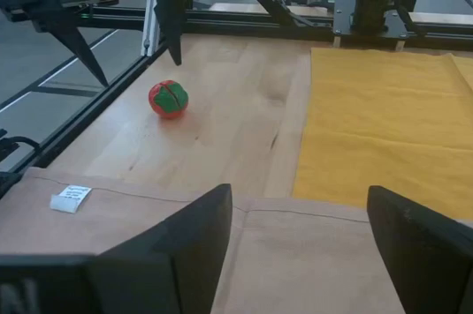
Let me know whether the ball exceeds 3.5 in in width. No
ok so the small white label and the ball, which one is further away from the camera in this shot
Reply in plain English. I'd go with the ball.
